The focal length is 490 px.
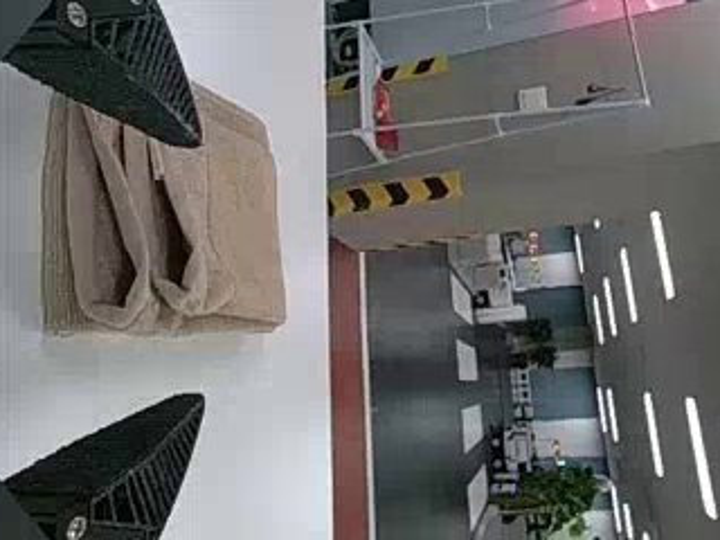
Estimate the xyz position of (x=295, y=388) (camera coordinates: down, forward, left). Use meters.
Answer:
(0.127, 0.534, 0.068)

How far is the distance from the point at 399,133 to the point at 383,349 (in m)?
1.84

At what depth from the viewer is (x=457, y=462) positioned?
578.4 cm

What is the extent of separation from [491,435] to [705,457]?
13.723 ft

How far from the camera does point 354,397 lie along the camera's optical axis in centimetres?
303.8

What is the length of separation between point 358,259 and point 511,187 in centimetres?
136.9

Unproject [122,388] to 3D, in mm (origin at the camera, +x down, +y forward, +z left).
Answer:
(76, 325, 152)

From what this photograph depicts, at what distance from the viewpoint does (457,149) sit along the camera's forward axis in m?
2.21

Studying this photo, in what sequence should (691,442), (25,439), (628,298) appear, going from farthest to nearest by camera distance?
1. (628,298)
2. (691,442)
3. (25,439)

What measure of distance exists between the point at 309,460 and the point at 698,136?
2.08m

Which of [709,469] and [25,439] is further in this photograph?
[709,469]

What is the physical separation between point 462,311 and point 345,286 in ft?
15.64

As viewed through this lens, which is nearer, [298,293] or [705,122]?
[298,293]

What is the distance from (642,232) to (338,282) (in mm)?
5691

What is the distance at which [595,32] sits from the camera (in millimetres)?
2123

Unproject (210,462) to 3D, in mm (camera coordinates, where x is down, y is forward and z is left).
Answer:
(152, 394, 117)

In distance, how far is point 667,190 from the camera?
2.27 m

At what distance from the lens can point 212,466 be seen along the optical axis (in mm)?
395

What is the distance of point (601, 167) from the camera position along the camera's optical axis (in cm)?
202.9

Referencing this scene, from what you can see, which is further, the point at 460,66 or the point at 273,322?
the point at 460,66

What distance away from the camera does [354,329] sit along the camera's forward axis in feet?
10.33

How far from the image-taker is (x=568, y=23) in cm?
222.6

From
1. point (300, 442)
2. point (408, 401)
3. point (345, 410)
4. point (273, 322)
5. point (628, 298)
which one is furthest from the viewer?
point (628, 298)
